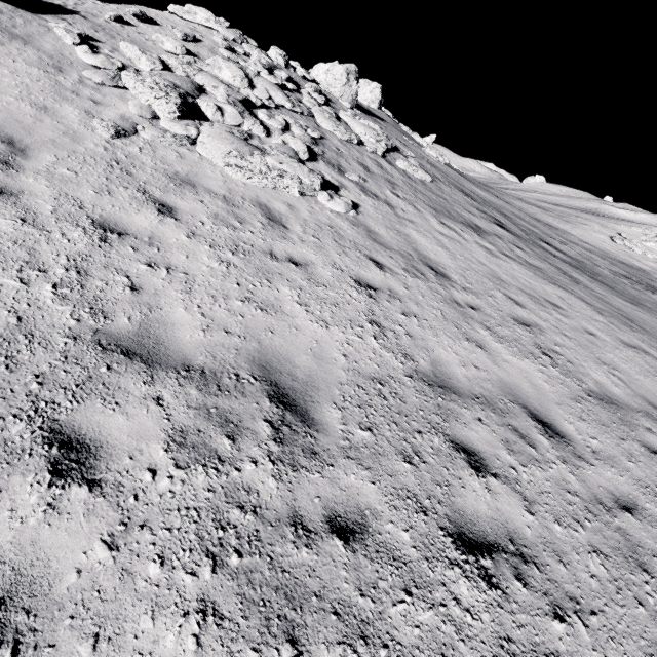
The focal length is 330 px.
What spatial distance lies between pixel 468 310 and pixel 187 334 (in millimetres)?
5750

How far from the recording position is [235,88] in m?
11.5

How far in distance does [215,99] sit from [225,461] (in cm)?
1030

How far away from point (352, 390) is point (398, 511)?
4.79 ft

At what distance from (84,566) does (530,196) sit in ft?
300

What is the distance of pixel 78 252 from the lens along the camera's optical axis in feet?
13.6

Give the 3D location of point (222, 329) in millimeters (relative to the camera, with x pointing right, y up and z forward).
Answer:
(-1351, -7, 4176)

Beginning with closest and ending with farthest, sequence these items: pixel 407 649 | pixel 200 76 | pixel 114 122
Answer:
pixel 407 649 → pixel 114 122 → pixel 200 76

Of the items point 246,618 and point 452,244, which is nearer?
point 246,618

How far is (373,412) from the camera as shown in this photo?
4055 mm

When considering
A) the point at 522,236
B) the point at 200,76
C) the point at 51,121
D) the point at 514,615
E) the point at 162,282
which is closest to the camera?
the point at 514,615

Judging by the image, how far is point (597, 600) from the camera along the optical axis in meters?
3.24

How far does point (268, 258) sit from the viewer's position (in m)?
5.59

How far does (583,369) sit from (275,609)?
758cm

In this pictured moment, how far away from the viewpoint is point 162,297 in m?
4.18

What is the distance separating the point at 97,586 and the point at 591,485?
221 inches

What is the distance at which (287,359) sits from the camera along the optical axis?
166 inches

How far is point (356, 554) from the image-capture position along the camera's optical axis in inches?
110

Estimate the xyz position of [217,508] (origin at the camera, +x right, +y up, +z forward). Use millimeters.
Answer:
(-911, -1473, 2686)

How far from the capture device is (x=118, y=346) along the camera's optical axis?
11.4ft

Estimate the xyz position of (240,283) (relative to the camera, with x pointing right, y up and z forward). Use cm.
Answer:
(-131, 66, 489)

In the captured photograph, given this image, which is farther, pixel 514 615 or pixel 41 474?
pixel 514 615
